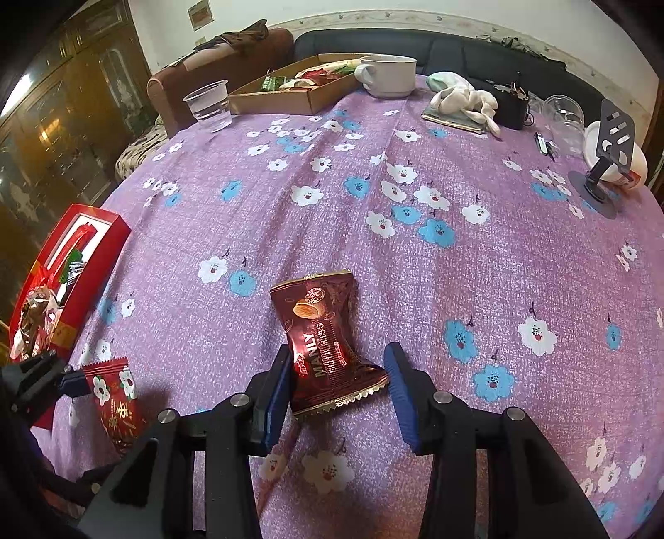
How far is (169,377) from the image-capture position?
127mm

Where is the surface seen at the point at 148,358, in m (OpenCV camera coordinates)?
(-0.131, 0.051, 0.135)

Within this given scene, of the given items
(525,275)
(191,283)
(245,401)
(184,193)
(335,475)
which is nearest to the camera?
(245,401)

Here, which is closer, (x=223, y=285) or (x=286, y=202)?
(x=223, y=285)

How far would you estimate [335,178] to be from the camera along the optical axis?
0.20m

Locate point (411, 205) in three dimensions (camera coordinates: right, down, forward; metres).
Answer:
(0.052, -0.057, 0.171)

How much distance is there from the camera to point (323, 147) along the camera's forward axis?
22.3cm

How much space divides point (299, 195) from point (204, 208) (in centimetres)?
9.3

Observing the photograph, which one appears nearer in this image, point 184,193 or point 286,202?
point 286,202

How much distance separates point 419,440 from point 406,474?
51 mm

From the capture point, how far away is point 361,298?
0.462 feet

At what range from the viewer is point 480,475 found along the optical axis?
0.277ft

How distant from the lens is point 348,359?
0.11m

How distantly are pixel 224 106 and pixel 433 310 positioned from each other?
1.322 ft

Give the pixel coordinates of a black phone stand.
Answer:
(606, 158)

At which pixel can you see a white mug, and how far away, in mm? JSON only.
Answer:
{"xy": [388, 75], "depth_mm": 263}

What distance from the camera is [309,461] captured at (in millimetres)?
100

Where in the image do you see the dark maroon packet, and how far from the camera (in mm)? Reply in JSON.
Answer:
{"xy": [328, 344], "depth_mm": 109}

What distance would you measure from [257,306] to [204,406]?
6.8cm

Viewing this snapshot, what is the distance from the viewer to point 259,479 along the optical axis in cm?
9.4
